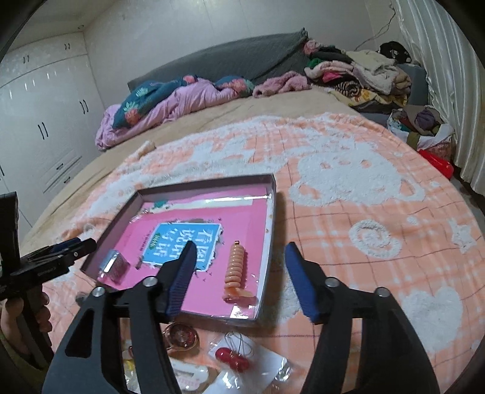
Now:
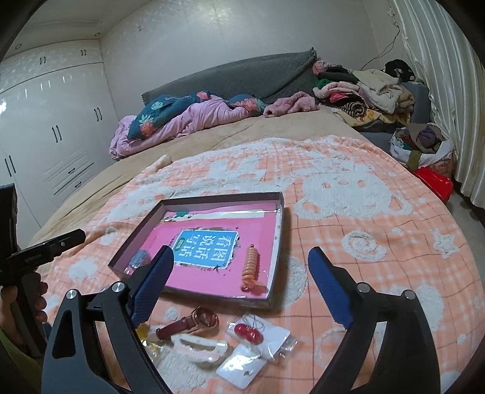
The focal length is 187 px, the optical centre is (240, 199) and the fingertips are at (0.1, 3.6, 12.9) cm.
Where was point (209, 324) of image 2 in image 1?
[187, 343]
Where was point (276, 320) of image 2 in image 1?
[269, 340]
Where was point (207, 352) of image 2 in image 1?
[185, 379]
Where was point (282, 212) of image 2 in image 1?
[273, 198]
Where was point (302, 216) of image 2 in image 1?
[300, 203]
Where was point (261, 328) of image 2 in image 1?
[249, 353]
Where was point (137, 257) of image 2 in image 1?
[108, 259]
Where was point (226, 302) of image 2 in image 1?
[205, 318]
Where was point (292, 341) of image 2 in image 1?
[289, 370]
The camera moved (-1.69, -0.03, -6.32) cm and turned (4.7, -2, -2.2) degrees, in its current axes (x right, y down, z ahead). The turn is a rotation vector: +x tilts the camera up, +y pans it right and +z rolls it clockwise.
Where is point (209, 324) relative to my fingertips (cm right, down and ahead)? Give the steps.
In image 1: (187, 343)
Lens distortion: too large to triangulate
Depth: about 19.5 cm
Right of the camera: about -3.9 cm
Down from the camera: about 15.8 cm
Offset = (right, down, depth) - fingertips = (-3.9, 15.8, 19.5) - (0.1, 3.6, 12.9) = (-4.0, 12.2, 6.6) cm
Between the fingers? no
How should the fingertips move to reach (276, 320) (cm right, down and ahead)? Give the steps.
In image 1: (269, 340)
Lens distortion: too large to triangulate
Depth: about 19.1 cm
Right of the camera: about 4.4 cm
Down from the camera: about 14.9 cm
Offset = (right, down, depth) - fingertips = (4.4, 14.9, 19.1) - (0.1, 3.6, 12.9) = (4.3, 11.3, 6.2) cm
Between the fingers? no
